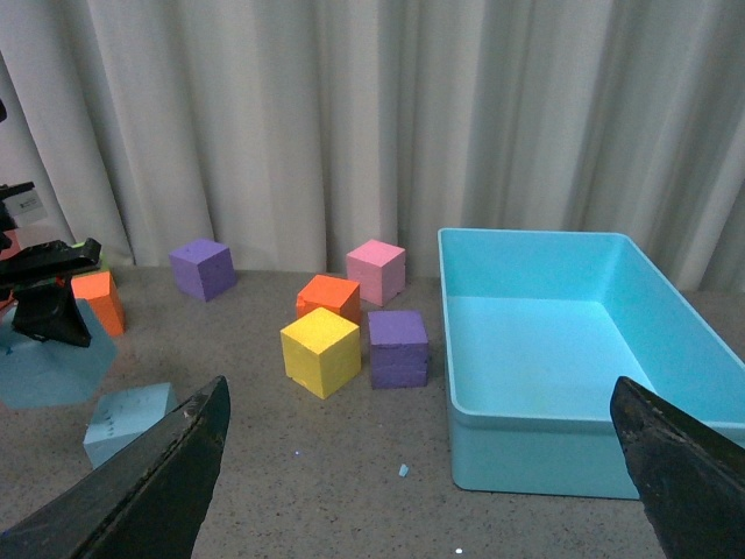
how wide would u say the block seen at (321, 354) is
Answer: 9.5 centimeters
